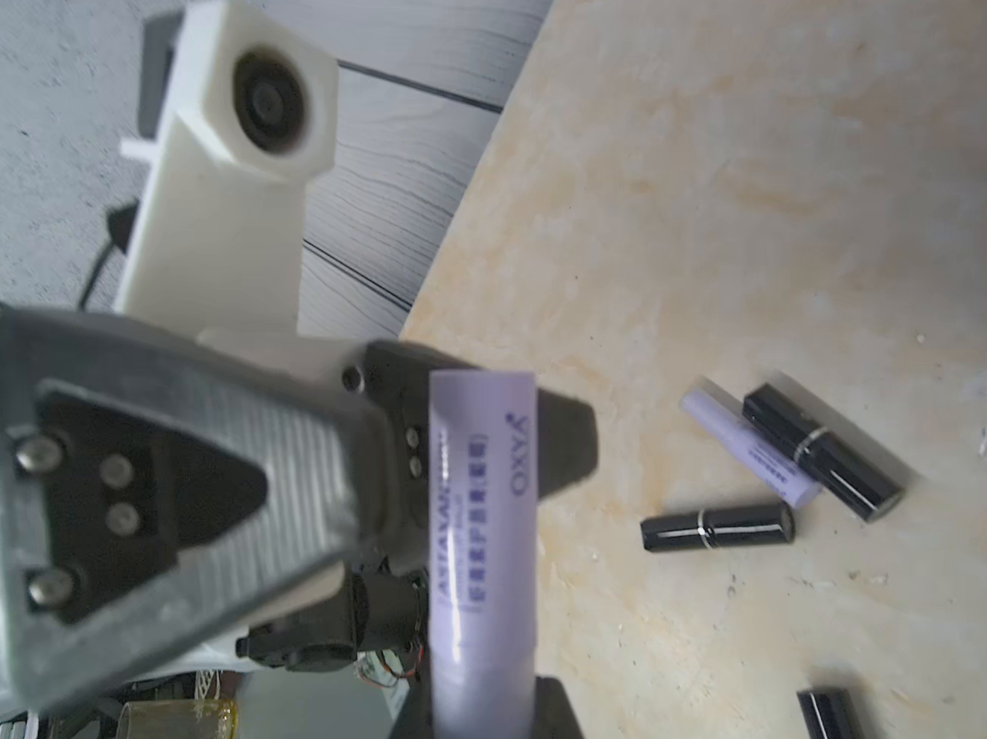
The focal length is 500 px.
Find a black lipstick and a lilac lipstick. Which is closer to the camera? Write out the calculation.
Black lipstick: pixel (822, 450), depth ~ 23.1 cm
Lilac lipstick: pixel (480, 551), depth ~ 7.5 cm
Comparison: 7.5 < 23.1
Answer: lilac lipstick
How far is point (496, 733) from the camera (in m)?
0.075
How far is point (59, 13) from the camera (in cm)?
38.5
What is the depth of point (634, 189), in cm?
36.2
